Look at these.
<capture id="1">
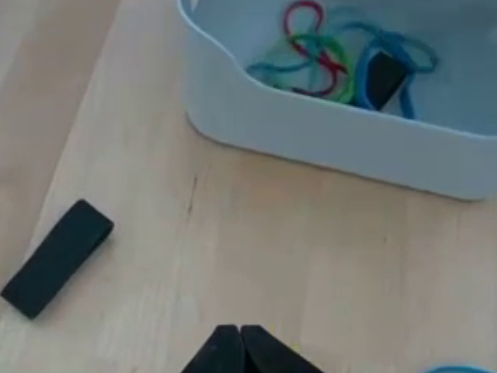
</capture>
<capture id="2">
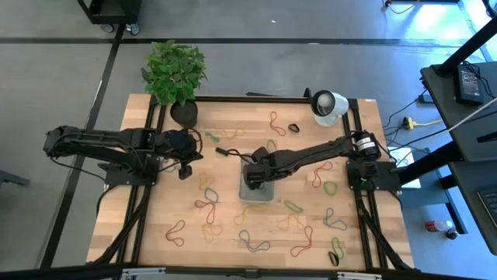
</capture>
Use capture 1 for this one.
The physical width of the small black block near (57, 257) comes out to 21 mm.
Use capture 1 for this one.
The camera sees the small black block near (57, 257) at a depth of 251 mm.
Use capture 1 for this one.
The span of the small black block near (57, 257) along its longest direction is 60 mm.
